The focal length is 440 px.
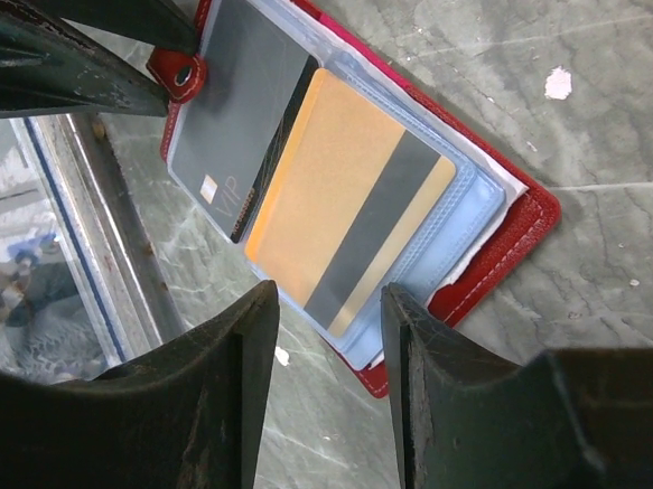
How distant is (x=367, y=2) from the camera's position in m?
0.137

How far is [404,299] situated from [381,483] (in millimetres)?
113

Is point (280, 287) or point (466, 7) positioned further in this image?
point (280, 287)

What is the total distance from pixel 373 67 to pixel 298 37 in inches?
1.15

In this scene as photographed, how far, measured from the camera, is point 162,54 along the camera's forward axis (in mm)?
187

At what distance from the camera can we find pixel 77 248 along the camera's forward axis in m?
0.325

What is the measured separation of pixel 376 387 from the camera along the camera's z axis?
17.3cm

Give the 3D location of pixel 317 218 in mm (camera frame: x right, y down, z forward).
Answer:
(-3, -9, 161)

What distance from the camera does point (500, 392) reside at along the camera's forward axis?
4.3 cm

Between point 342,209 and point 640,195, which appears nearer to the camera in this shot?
point 640,195

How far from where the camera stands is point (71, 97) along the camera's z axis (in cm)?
16.4

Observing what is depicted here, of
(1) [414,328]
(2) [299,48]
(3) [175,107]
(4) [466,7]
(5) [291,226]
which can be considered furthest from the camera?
(3) [175,107]

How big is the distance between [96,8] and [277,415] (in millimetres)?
196

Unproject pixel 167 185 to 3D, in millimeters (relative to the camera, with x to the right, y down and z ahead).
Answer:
(-84, -31, 235)

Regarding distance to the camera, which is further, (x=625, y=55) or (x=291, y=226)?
(x=291, y=226)

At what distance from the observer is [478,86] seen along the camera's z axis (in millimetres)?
123

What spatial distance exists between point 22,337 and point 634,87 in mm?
577

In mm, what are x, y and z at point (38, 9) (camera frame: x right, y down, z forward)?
(-88, -72, 137)

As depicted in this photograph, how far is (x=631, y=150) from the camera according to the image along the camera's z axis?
10.4 cm

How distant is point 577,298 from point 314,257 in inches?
3.50

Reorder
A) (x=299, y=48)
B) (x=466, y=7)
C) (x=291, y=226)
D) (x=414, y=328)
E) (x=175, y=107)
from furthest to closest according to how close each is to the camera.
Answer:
(x=175, y=107) → (x=291, y=226) → (x=299, y=48) → (x=466, y=7) → (x=414, y=328)

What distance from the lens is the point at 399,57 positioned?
136 millimetres

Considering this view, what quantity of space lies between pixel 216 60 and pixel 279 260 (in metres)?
0.082
